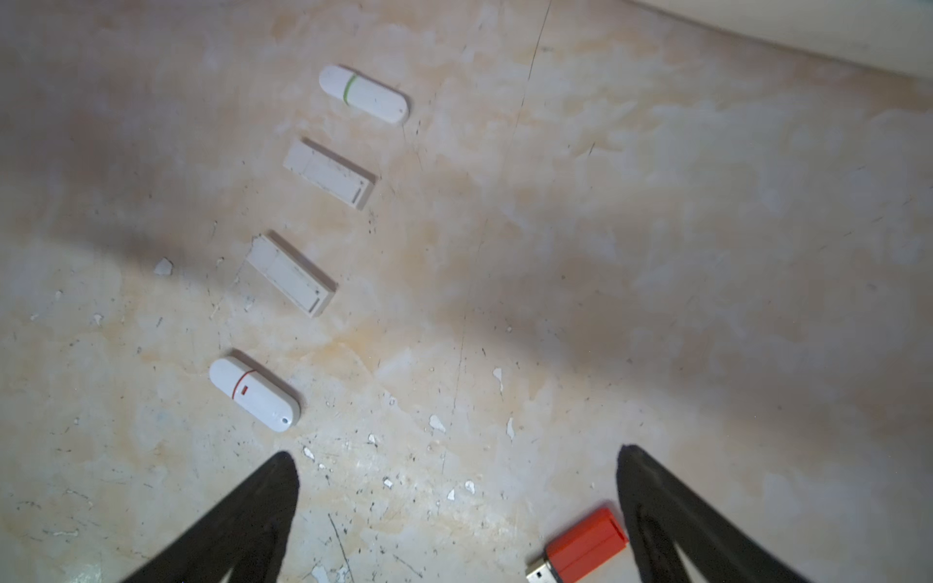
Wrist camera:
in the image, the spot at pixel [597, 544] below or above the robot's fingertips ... below
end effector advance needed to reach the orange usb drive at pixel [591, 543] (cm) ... 3
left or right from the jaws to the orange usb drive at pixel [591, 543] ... right
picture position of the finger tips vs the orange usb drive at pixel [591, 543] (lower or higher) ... higher
